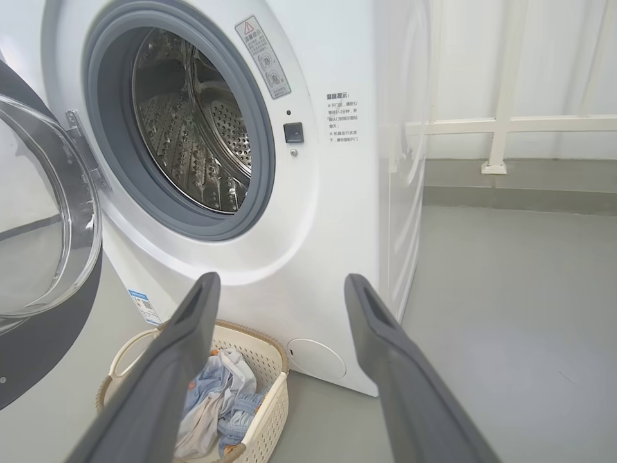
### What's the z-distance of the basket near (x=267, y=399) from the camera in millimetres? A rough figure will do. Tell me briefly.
Somewhere near 408 mm.

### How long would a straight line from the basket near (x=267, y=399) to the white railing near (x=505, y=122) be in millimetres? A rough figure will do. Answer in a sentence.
They're about 1092 mm apart.

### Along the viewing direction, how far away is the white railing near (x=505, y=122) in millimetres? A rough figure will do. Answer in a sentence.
The camera is 1065 mm from the white railing near (x=505, y=122).

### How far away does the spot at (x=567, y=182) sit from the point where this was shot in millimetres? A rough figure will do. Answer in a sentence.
The depth is 1021 mm.

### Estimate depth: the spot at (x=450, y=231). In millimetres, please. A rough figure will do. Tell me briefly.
Roughly 1001 mm.

